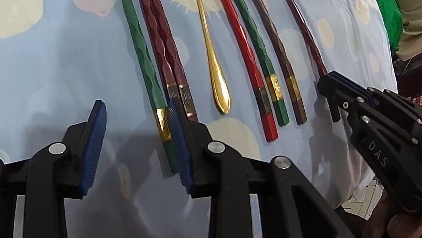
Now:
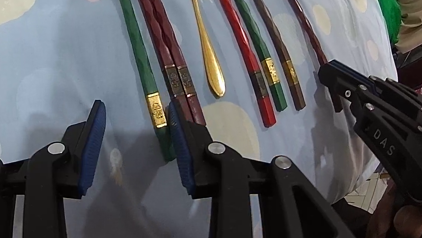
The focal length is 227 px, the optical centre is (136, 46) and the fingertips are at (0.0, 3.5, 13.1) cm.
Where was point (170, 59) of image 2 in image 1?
[172, 77]
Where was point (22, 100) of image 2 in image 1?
[31, 115]
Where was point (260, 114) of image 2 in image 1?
[263, 130]
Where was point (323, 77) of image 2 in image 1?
[322, 89]
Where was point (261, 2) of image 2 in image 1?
[267, 17]
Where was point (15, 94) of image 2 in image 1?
[24, 111]
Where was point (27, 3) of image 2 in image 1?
[34, 15]
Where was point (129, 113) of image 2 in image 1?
[136, 128]
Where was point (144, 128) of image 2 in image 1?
[151, 142]
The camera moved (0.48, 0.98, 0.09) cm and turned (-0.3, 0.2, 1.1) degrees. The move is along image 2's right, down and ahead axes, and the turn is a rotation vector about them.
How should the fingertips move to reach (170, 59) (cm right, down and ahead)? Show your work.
Match in image 1: (172, 77)
Lens distortion: small
Without the rotation = (172, 77) rotated by (0.3, -0.2, -1.1) degrees = (172, 75)
Shift in y = 75 - 59 = 16 px
Pixels from centre = 75 - 46 = 29 px
Depth = (focal length · move down - pixels from centre · move ahead) / shift = (227 · 0.98 - 29 · 0.09) / 16 = (222.46 - 2.61) / 16 = 219.85 / 16 = 13.7 cm
Right of the camera = (x - centre x) · depth / focal length = (170 - 136) · 13.7 / 227 = 2.1 cm
Down from the camera = (y - centre y) · depth / focal length = (59 - 46) · 13.7 / 227 = 0.8 cm
From the fingertips = (right, down, depth) - fingertips = (2.1, 0.8, 13.7) - (0.0, 3.5, 13.1) = (2.1, -2.7, 0.6) cm
Between the fingers? no
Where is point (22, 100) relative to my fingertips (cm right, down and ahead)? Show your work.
Match in image 1: (31, 115)
Lens distortion: too large to triangulate
Depth by eye ≈ 12.0 cm
Right of the camera ≈ -6.8 cm
Down from the camera ≈ 3.2 cm
From the fingertips = (right, down, depth) - fingertips = (-6.8, 3.2, 12.0) - (0.0, 3.5, 13.1) = (-6.8, -0.3, -1.1) cm
Between the fingers? no
